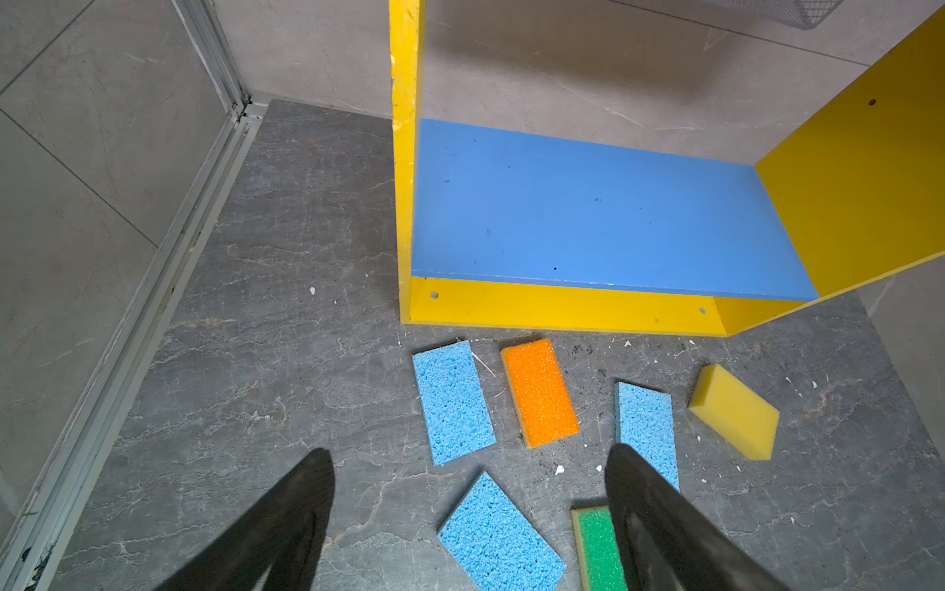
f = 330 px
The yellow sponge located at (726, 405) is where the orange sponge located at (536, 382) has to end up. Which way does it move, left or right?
Right.

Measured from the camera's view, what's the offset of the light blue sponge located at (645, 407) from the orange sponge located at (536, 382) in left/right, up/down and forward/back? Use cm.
Right: 14.7 centimetres, then down: 3.6 centimetres, then forward: 1.8 centimetres.

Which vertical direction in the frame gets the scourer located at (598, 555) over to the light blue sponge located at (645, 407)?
Up.

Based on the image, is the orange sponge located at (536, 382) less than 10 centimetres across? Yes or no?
Yes.

